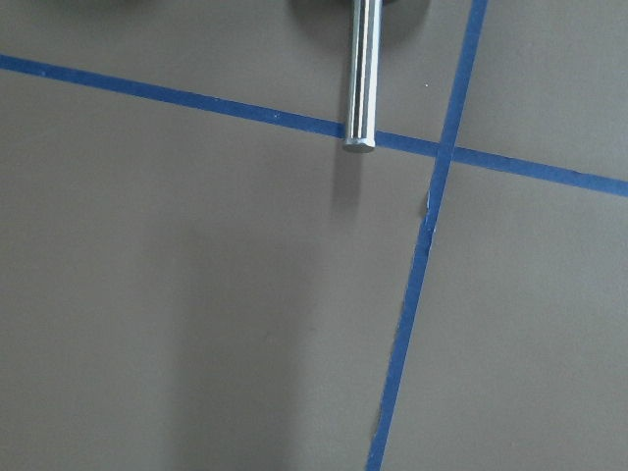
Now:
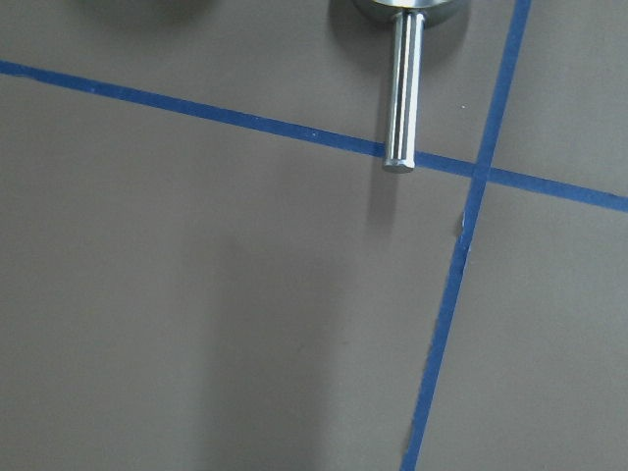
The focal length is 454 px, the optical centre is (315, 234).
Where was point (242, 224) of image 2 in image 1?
[204, 209]
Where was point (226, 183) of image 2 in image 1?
[185, 167]
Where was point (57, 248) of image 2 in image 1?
[11, 239]
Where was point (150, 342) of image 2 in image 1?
[112, 334]
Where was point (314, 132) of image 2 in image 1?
[275, 114]
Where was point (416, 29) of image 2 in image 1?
[375, 5]
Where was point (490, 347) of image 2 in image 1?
[456, 328]
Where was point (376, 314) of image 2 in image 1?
[342, 298]
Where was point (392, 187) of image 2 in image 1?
[355, 169]
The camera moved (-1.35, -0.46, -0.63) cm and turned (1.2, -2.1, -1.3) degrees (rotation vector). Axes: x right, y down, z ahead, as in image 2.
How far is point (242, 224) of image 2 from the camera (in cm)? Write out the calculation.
In image 1: (204, 209)
Lens distortion: small
Corrected for the turn = (204, 209) rotated by (-1.2, 2.1, 1.3) degrees = (222, 216)
Parallax in x = 222 - 242 = -20 px
Pixels from centre = 222 - 315 = -93 px
Depth = (focal length * move right - pixels from centre * move ahead) / parallax = (454 * (-1.35) - (-93) * (-0.63)) / (-20) = (-612.9 - 58.59) / (-20) = -671.49 / (-20) = 33.6 cm
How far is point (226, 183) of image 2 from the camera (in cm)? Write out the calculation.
In image 1: (185, 167)
Lens distortion: small
Corrected for the turn = (185, 167) rotated by (-1.2, 2.1, 1.3) degrees = (205, 175)
Parallax in x = 205 - 226 = -21 px
Pixels from centre = 205 - 315 = -110 px
Depth = (focal length * move right - pixels from centre * move ahead) / parallax = (454 * (-1.35) - (-110) * (-0.63)) / (-21) = (-612.9 - 69.3) / (-21) = -682.2 / (-21) = 32.5 cm
